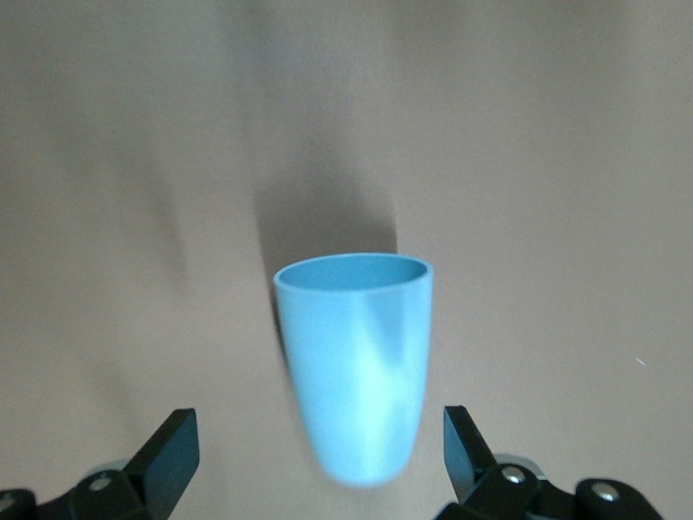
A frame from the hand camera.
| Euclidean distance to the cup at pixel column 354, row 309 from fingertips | 1.7 inches |
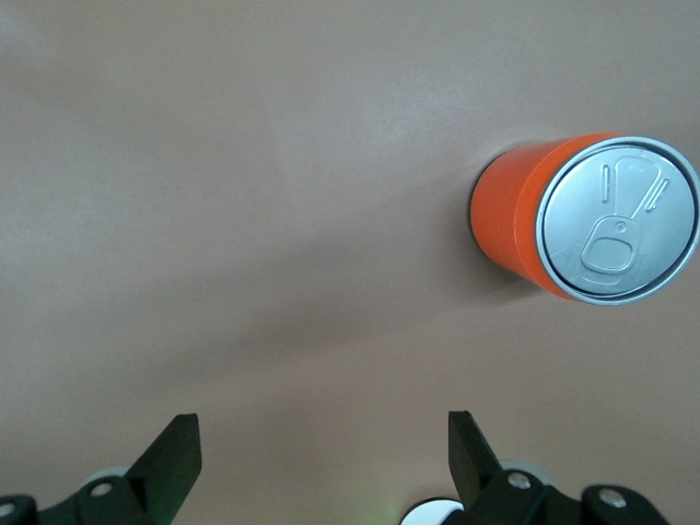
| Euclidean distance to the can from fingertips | 14.2 inches |
